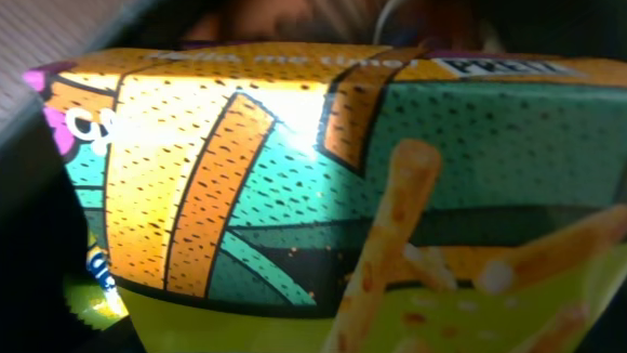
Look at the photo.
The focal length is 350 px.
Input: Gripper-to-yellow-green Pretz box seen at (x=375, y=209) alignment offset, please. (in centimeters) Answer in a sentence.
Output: Getting the TCP in line with the yellow-green Pretz box takes 0.7cm to the right and 4.7cm up.
